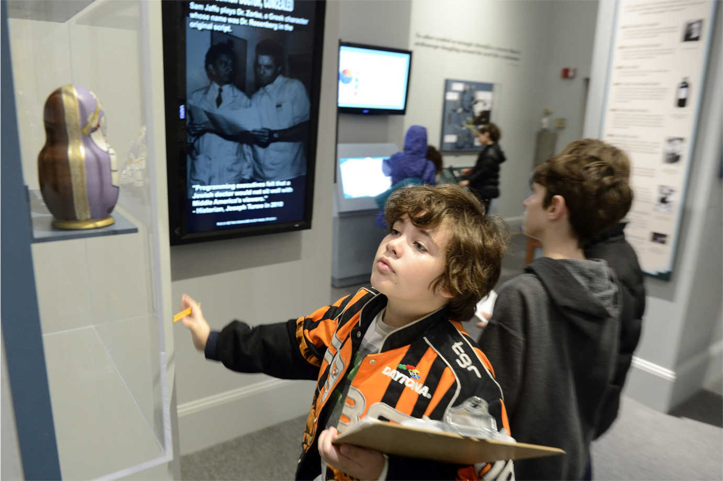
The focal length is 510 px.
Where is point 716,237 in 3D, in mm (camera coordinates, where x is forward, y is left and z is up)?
(2844, -1985, 19)

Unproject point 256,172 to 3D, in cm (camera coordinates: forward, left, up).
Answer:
(218, 45, 29)

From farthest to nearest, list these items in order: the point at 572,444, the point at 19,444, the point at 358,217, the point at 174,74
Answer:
the point at 358,217 > the point at 174,74 > the point at 572,444 > the point at 19,444

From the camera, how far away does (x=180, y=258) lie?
2160 millimetres

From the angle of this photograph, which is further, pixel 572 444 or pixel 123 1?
pixel 572 444

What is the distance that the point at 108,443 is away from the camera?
1.17m

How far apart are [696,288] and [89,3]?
3.10m

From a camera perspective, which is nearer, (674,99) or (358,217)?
(674,99)

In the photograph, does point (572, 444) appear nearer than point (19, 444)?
No

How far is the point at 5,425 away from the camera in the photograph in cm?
81

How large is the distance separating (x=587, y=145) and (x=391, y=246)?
0.80 meters

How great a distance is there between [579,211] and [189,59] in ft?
4.75

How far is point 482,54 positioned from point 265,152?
17.1ft

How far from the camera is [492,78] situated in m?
6.80

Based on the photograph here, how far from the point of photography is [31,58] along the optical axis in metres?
0.85

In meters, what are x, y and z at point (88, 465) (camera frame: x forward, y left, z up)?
(1.08, 0.58, -0.48)

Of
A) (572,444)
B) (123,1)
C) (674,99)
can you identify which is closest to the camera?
(123,1)

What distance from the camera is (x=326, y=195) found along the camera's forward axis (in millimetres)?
2492

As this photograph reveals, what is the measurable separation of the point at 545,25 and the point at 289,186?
20.7ft

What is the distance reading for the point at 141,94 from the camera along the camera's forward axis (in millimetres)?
1086

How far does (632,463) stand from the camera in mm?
2461

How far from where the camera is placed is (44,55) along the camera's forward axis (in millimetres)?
902

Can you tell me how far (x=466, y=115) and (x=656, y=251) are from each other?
4.05m
